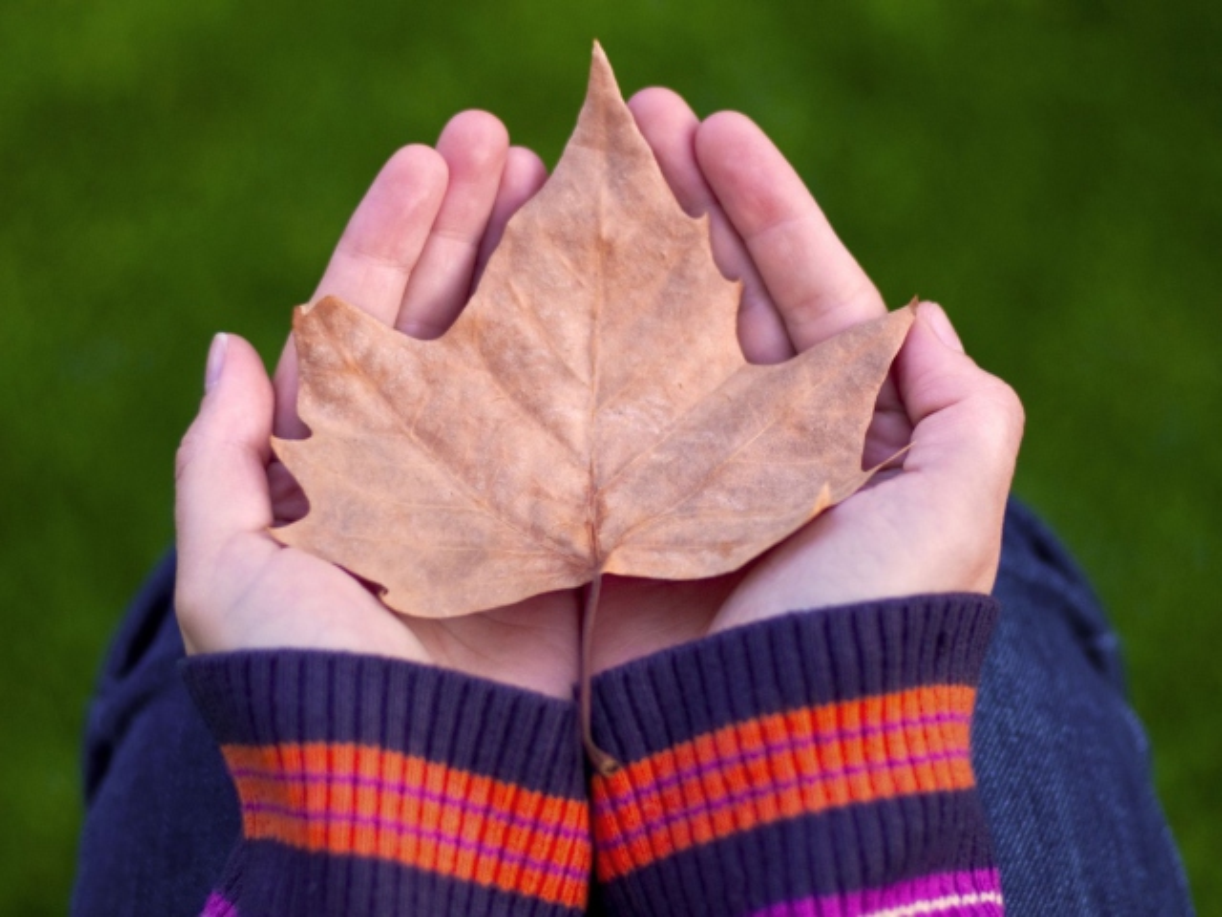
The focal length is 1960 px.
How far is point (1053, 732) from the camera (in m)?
0.470
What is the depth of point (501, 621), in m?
0.431
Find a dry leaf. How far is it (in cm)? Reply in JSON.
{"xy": [573, 404], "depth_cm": 42.7}
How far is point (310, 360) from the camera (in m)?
0.421
